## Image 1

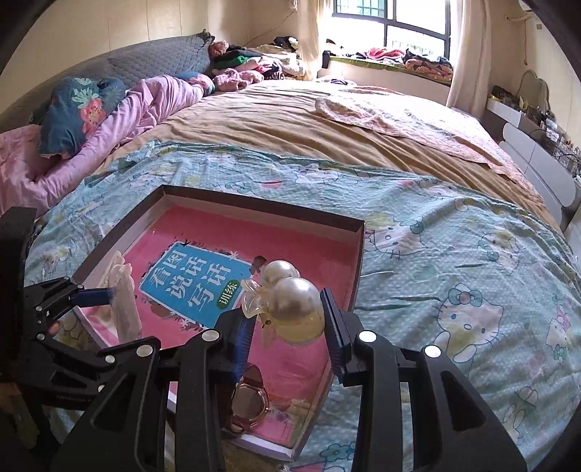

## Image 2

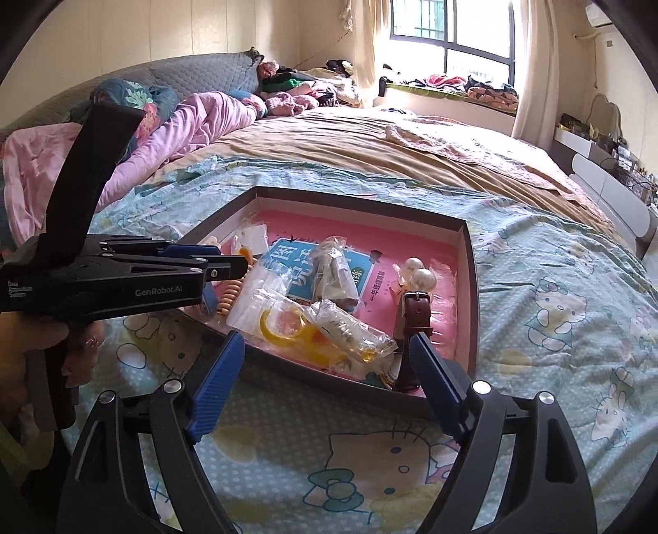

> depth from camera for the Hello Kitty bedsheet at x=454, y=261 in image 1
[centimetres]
Its depth is about 21.4 cm.
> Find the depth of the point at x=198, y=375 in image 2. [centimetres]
Its depth is about 7.9 cm.
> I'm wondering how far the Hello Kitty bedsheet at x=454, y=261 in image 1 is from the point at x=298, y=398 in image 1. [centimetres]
Roughly 22.8 cm.
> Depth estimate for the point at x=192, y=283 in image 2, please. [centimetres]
11.6 cm, roughly.
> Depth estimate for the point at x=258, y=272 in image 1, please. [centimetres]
It's 22.7 cm away.
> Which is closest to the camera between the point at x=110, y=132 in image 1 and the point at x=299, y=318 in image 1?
The point at x=299, y=318 in image 1 is nearer the lens.
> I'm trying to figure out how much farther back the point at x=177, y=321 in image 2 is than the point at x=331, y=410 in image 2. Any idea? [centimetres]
Around 5.3 cm, I think.
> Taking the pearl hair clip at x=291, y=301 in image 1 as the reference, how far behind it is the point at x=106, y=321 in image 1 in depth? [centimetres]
Looks like 8.6 cm.
